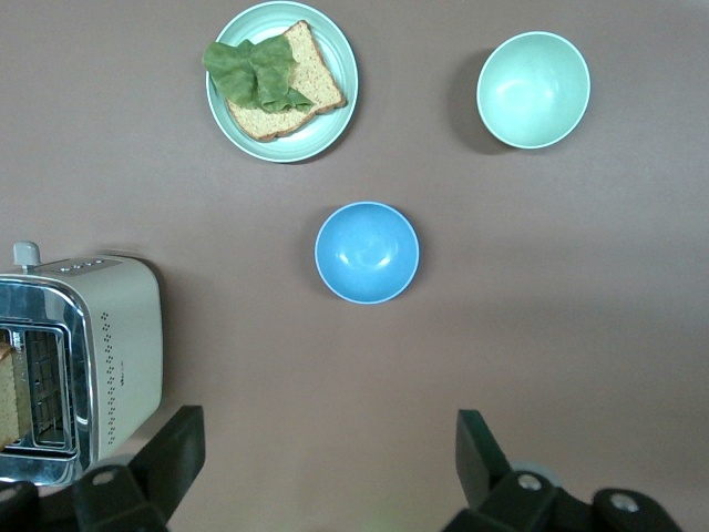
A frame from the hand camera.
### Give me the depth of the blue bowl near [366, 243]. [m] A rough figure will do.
about 0.60 m

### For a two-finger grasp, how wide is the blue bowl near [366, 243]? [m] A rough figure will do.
about 0.14 m

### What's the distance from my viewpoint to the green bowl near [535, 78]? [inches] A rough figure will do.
about 22 in

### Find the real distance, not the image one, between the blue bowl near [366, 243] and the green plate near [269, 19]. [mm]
about 318 mm

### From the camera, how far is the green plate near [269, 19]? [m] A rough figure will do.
about 0.55 m

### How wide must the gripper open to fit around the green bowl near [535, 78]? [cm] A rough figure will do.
about 13 cm

